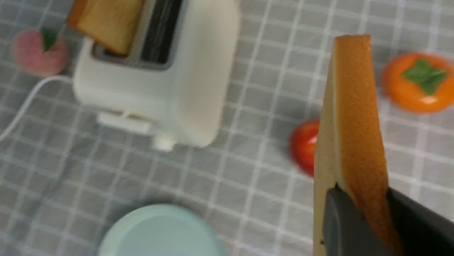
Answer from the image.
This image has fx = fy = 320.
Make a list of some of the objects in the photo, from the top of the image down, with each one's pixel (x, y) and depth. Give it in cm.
- pink fruit: [41, 53], 48.6 cm
- orange persimmon: [418, 82], 39.8 cm
- white toaster: [171, 86], 32.0 cm
- red tomato: [303, 140], 38.5 cm
- light green plate: [165, 230], 44.8 cm

